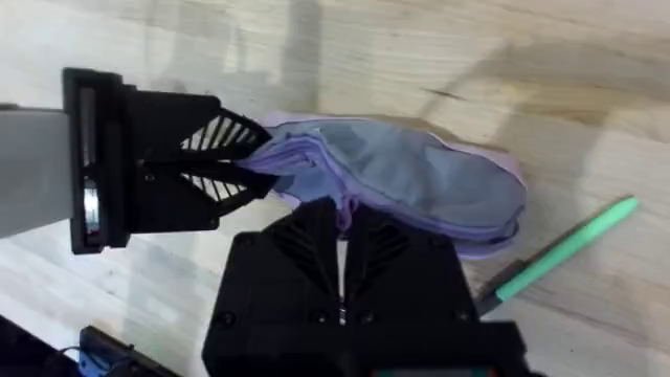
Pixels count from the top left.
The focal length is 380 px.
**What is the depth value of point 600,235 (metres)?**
0.266 metres

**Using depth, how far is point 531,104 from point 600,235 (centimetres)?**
10.3 centimetres

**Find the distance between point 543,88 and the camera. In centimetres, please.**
26.3 centimetres

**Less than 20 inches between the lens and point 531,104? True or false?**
true

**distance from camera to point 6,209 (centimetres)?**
18.4 centimetres

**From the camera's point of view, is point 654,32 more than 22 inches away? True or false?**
false

